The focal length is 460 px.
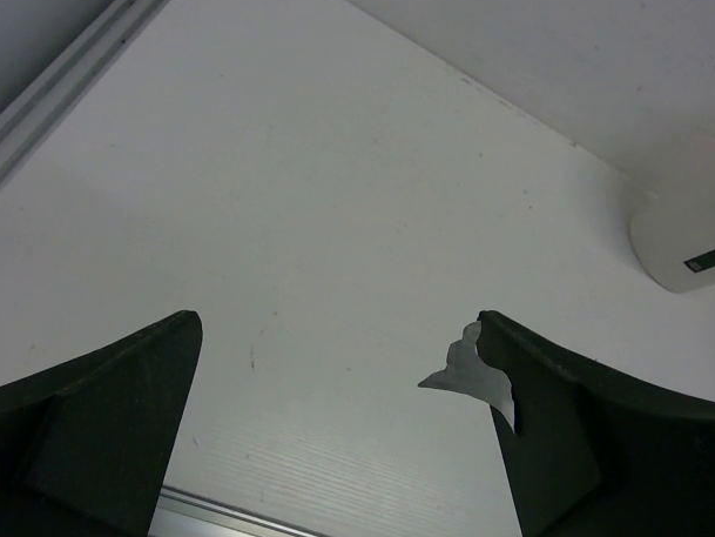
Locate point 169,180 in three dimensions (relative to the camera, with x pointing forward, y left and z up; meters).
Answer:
(0.458, 0.189, 0.088)

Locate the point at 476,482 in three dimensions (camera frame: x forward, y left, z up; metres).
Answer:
(0.461, -0.120, -0.217)

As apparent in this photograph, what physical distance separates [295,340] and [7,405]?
0.372 meters

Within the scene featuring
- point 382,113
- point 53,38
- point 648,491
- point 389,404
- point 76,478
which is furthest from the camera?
point 382,113

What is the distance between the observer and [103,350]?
0.359 ft

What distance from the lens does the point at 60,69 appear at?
476 mm

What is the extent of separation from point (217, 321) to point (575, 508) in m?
0.378

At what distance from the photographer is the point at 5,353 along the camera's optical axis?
34.5cm

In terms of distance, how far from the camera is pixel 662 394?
8.0 cm

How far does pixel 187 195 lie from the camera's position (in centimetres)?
45.9

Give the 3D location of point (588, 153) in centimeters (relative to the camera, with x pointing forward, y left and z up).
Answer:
(80.9, -40.9, 20.4)

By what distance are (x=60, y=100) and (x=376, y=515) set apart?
1.643 feet

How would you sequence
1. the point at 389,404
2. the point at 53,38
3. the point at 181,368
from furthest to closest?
the point at 53,38 > the point at 389,404 > the point at 181,368

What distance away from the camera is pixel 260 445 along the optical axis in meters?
0.393

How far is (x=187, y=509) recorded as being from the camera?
1.154ft

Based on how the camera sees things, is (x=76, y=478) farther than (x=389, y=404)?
No

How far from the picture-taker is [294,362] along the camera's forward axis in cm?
43.5

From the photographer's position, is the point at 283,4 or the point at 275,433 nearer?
the point at 275,433

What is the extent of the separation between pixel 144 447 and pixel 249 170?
16.68 inches

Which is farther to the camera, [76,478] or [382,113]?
[382,113]

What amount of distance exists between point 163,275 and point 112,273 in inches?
1.67

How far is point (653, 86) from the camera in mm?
691

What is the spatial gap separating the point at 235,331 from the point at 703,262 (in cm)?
66.6
